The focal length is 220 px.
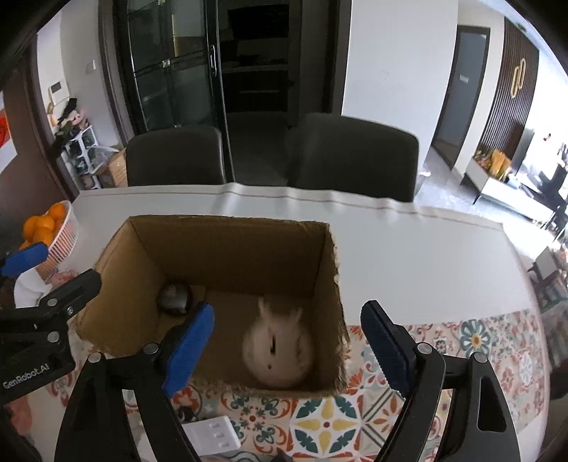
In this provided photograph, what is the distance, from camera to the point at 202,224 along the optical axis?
0.669 feet

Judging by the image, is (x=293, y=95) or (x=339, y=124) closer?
(x=339, y=124)

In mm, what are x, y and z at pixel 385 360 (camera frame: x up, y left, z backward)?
(-50, -43, -78)

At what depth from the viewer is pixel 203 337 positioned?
0.090 metres

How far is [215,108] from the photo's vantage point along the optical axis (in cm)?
114.4

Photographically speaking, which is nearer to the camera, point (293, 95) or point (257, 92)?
point (293, 95)

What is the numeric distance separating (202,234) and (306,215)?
254mm

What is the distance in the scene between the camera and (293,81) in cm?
111.4

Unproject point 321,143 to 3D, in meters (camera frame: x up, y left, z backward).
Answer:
(0.287, -0.096, -0.572)

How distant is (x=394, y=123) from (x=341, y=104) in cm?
33.8

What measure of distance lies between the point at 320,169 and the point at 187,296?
502 millimetres

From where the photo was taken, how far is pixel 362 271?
0.347 m

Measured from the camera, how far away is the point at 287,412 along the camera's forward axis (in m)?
0.213

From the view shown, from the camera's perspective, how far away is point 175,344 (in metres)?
0.071

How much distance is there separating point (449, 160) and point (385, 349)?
3.340m

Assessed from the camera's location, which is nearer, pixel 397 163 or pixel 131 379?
pixel 131 379

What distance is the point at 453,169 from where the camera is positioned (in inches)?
81.88

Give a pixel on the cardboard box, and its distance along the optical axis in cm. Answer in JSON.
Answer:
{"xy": [227, 249], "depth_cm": 22.8}
